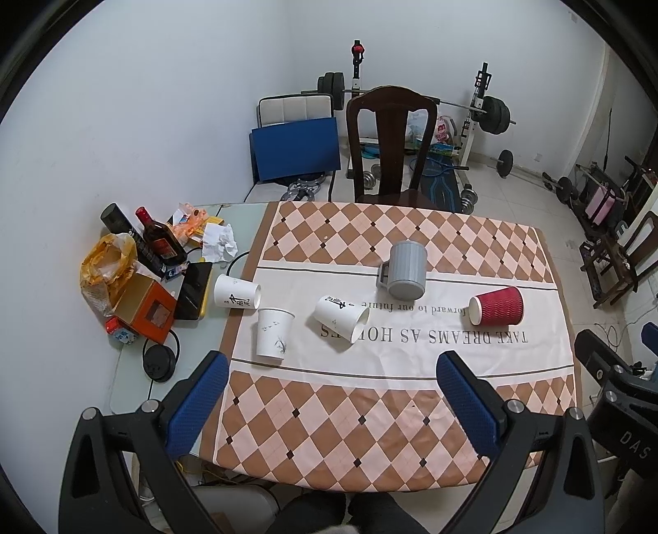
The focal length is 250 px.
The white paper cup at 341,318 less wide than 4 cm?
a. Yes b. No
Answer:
b
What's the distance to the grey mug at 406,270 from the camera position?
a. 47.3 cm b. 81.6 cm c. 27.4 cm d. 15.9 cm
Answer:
a
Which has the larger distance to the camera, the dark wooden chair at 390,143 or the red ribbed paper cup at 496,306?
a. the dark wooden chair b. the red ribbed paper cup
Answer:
a
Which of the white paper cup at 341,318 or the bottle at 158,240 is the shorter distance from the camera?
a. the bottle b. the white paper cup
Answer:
b
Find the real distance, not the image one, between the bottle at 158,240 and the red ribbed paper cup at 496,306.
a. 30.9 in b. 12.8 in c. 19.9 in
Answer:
a
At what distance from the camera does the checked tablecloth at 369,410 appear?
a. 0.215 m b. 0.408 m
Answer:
b
